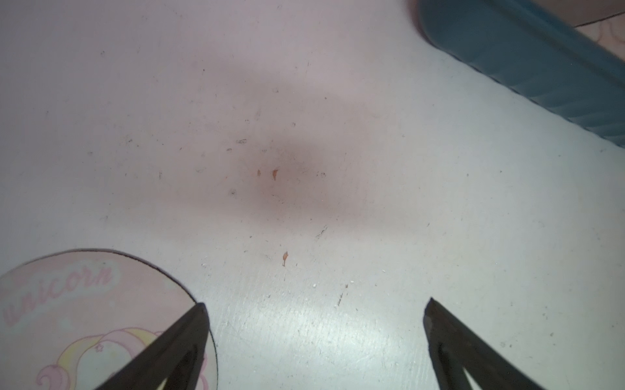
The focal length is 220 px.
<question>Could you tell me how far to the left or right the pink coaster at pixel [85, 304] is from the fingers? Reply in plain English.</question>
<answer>Looks like 16.1 centimetres to the left.</answer>
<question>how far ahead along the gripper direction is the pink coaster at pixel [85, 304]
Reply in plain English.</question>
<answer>Estimated 4.1 centimetres.</answer>
